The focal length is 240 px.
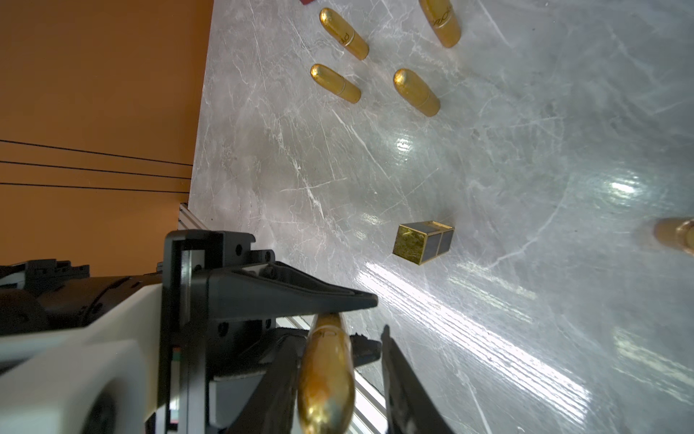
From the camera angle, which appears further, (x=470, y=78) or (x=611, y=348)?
(x=470, y=78)

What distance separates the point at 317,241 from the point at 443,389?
21.0 centimetres

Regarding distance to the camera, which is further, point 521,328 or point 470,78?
point 470,78

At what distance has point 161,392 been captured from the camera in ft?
0.373

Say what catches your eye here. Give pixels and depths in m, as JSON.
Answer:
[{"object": "gold bullet-shaped lipstick", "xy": [326, 375], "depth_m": 0.077}, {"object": "small gold box", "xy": [422, 242], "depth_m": 0.174}]

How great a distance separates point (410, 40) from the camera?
258 mm

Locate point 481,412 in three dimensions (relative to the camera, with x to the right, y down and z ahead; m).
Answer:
(0.126, 0.166, 0.216)

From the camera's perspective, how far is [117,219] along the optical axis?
22.89 inches

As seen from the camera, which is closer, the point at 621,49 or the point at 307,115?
the point at 621,49

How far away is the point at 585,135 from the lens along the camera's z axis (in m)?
0.175

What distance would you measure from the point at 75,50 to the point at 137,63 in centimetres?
9.3

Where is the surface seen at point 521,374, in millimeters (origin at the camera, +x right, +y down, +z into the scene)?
(148, 123, 198)

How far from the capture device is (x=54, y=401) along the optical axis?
0.047 m

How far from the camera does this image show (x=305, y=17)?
0.360 m

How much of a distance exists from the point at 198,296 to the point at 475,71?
26.6cm

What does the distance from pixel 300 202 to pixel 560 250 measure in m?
0.292

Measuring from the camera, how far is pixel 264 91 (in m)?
0.425

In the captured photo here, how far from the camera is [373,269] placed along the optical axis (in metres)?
0.286
